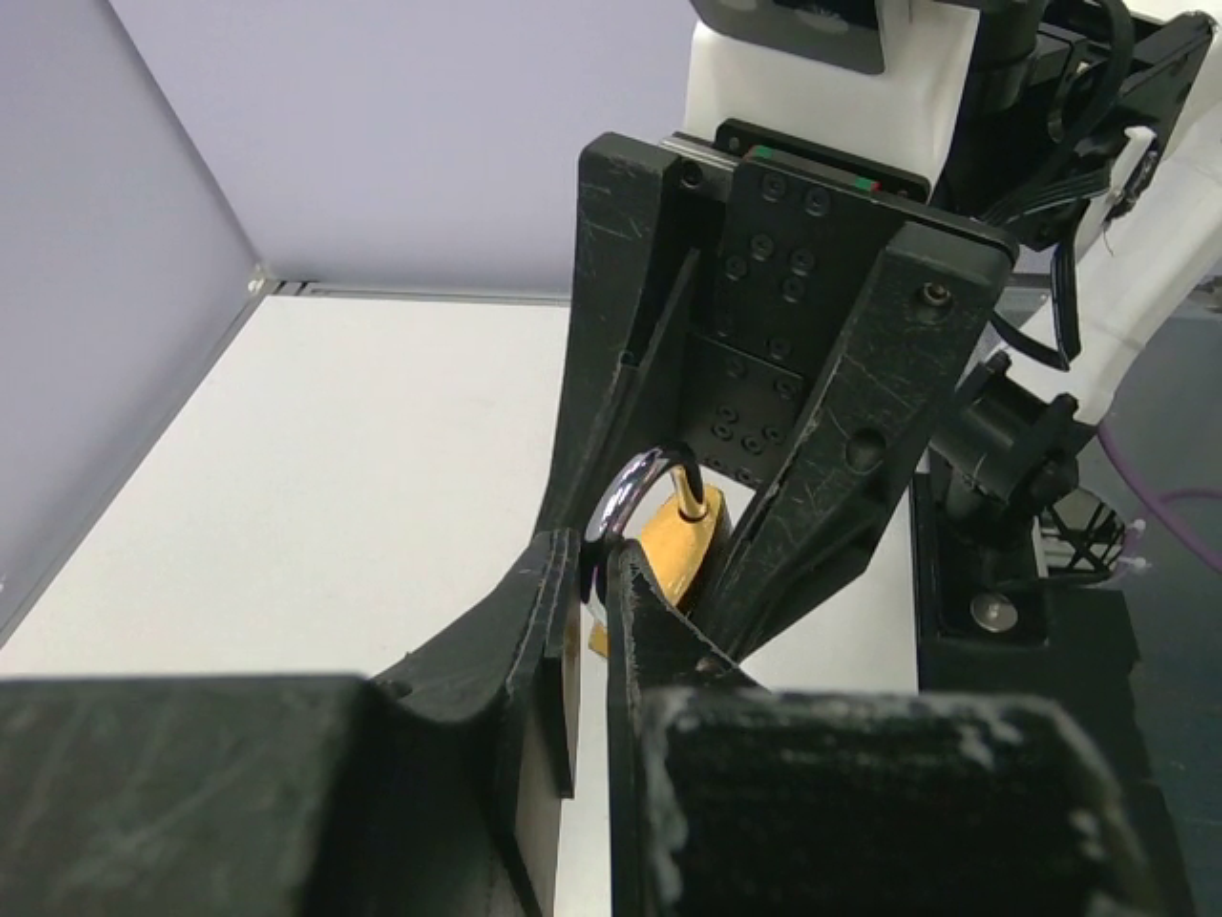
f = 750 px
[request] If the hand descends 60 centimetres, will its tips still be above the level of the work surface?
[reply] nope
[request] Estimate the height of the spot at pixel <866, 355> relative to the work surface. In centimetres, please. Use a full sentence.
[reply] Relative to the work surface, the height of the spot at pixel <866, 355> is 38.6 centimetres.
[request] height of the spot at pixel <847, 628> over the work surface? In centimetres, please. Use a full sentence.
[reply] Relative to the work surface, the height of the spot at pixel <847, 628> is 0.0 centimetres.
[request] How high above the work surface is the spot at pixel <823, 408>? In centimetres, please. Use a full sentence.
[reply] Measured up from the work surface, the spot at pixel <823, 408> is at 37.4 centimetres.
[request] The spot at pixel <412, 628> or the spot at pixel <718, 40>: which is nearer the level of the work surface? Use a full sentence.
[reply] Of the spot at pixel <412, 628> and the spot at pixel <718, 40>, the spot at pixel <412, 628> is lower.
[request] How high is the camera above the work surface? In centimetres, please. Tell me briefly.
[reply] The lens's height over the work surface is 49.4 centimetres.
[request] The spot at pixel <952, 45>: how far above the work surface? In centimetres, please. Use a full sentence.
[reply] Relative to the work surface, the height of the spot at pixel <952, 45> is 42.9 centimetres.
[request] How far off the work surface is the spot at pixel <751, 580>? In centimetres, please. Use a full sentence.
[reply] Relative to the work surface, the height of the spot at pixel <751, 580> is 34.5 centimetres.
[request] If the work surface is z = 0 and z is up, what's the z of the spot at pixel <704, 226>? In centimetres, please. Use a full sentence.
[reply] The spot at pixel <704, 226> is 39.3 centimetres above the work surface.
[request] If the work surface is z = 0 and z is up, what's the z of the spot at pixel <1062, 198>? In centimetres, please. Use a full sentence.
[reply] Measured up from the work surface, the spot at pixel <1062, 198> is at 35.5 centimetres.
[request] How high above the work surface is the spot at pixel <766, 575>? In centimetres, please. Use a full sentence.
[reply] Relative to the work surface, the height of the spot at pixel <766, 575> is 34.6 centimetres.
